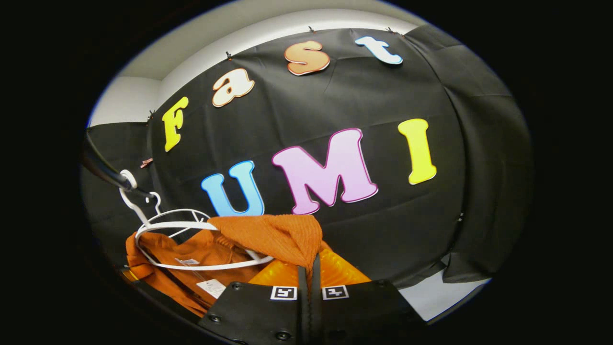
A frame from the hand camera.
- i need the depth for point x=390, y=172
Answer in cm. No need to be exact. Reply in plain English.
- Point x=390, y=172 sits 54 centimetres from the camera.
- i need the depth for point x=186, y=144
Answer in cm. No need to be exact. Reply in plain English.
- Point x=186, y=144 sits 59 centimetres from the camera.
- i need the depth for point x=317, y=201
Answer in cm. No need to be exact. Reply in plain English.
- Point x=317, y=201 sits 58 centimetres from the camera.
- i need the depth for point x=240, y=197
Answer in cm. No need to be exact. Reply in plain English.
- Point x=240, y=197 sits 62 centimetres from the camera.
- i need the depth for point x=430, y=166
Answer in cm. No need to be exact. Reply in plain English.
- Point x=430, y=166 sits 50 centimetres from the camera.
